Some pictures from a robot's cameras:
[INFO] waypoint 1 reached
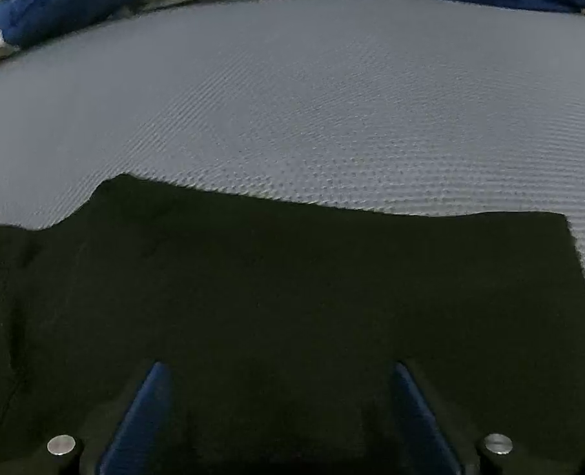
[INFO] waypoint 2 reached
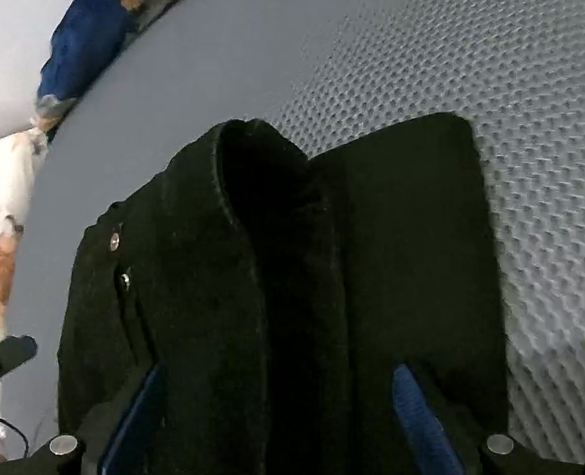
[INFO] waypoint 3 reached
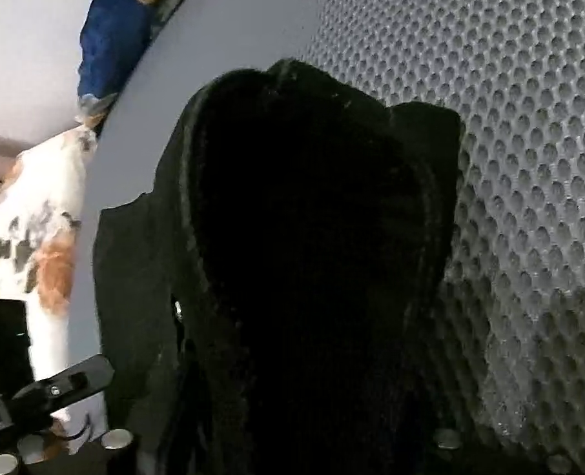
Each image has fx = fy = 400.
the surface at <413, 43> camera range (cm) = 13.1
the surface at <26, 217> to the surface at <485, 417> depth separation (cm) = 66.1
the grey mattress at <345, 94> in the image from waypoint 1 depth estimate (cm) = 28.5
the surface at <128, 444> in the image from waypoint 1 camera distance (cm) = 7.9
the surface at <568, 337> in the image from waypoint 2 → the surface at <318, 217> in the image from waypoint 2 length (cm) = 9.8
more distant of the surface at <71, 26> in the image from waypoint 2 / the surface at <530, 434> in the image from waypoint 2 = surface at <71, 26> in the image from waypoint 2
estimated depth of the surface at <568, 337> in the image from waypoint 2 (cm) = 9.9
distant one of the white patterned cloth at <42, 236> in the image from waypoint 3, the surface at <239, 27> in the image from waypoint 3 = white patterned cloth at <42, 236> in the image from waypoint 3
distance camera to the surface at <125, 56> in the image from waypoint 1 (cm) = 36.8
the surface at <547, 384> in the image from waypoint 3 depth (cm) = 7.6
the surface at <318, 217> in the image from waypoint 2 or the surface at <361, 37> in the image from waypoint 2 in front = surface at <318, 217> in the image from waypoint 2
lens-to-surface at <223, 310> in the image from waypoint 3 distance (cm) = 8.8
